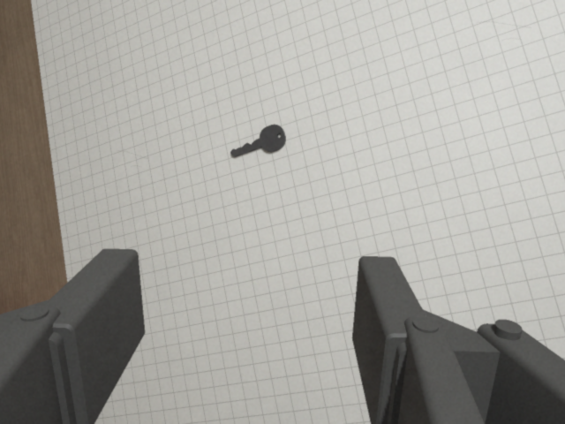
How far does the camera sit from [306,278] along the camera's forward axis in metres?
0.37

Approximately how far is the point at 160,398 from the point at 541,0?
1.542 ft

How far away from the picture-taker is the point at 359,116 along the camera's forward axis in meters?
0.37

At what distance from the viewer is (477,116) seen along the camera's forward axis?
0.34 meters

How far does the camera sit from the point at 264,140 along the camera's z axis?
0.39 metres

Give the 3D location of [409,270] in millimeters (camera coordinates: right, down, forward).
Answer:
(101, 47, 344)

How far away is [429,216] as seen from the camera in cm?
34.2

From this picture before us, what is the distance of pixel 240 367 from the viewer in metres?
0.39

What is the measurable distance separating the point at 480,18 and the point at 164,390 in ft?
1.40

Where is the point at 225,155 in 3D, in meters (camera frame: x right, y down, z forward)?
(-0.054, -0.053, 0.409)

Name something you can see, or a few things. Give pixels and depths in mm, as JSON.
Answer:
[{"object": "key", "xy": [264, 141], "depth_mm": 392}]

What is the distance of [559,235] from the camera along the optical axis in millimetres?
310

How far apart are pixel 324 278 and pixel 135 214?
20.5 centimetres

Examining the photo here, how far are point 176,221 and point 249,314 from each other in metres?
0.12

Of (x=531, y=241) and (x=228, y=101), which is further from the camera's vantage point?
(x=228, y=101)

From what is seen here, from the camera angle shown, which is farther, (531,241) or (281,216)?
(281,216)

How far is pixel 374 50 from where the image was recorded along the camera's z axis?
36.8 cm
